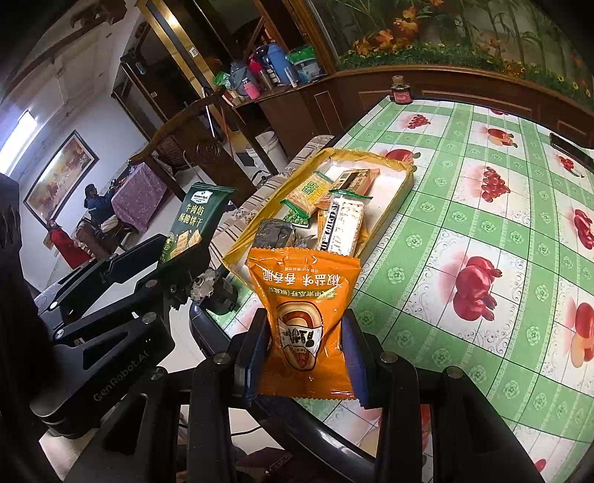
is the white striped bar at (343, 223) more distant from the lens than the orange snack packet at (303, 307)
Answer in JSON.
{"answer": true}
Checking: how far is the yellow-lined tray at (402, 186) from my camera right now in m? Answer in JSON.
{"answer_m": 0.297}
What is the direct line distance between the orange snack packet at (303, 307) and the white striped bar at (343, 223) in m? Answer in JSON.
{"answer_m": 0.195}
